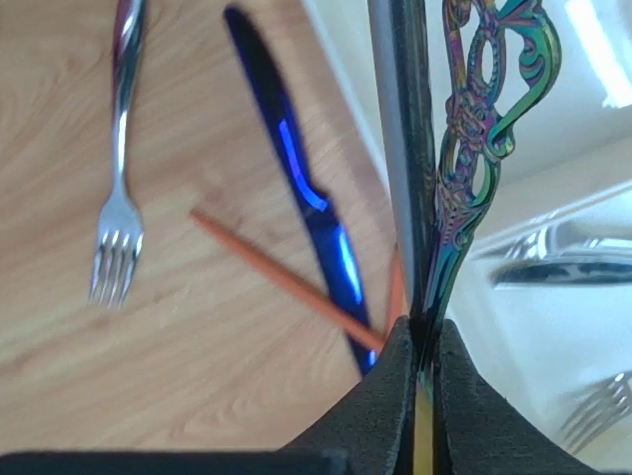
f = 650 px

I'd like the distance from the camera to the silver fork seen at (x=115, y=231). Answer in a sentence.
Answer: The depth is 37.4 centimetres.
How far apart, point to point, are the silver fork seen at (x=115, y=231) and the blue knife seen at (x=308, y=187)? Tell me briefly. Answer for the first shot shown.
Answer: About 10.9 centimetres.
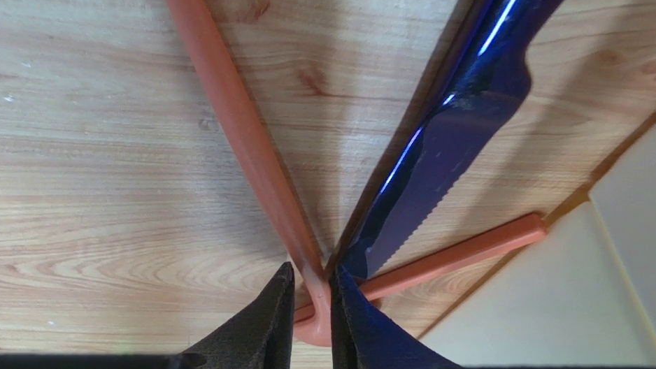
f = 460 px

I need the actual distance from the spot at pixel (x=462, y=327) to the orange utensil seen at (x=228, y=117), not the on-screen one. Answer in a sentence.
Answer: My estimate is 13.9 centimetres.
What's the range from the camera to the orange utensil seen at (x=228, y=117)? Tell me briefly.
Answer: Roughly 9.4 centimetres.
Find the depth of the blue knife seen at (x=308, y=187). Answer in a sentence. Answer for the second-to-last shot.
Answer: I'd say 34.7 centimetres.
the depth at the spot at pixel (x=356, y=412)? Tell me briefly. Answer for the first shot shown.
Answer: 9.0 centimetres.
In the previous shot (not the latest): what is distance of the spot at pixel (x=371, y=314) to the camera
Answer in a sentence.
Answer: That's 36.7 centimetres.
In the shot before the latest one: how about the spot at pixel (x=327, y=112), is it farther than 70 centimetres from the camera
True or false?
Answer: False
